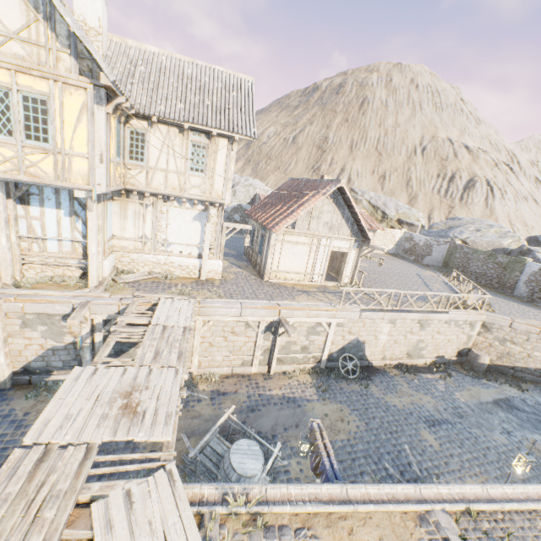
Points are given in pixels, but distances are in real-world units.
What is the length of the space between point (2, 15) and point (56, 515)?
11.1 m

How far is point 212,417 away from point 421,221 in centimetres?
3699

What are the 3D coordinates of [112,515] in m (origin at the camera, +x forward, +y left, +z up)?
(3.87, 2.25, -3.50)

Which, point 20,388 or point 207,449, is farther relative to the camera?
point 20,388

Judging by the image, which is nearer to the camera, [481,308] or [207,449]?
[207,449]

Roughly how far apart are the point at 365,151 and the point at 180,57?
59.2 metres

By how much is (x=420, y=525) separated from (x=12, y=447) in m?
10.6

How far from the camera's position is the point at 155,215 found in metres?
12.8

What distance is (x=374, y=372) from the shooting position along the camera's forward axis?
1445 centimetres

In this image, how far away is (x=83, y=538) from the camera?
3748mm

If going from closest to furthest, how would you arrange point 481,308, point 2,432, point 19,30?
point 19,30 < point 2,432 < point 481,308

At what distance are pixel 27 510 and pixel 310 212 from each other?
550 inches

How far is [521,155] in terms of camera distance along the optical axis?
2879 inches

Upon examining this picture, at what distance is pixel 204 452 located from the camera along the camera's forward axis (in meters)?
7.62

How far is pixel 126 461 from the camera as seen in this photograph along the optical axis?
26.2 feet

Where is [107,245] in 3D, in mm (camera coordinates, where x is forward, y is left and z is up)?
(11961, 7195, 1103)

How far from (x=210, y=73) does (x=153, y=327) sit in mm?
11730

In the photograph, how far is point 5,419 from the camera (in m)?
8.57

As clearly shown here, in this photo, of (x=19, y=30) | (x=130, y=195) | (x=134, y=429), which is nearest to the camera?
(x=134, y=429)

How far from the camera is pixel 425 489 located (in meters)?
5.21

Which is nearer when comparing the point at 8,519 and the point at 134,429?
the point at 8,519

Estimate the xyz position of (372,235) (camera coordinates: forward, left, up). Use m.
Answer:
(27.39, -10.31, 3.55)

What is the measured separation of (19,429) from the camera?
8336 mm
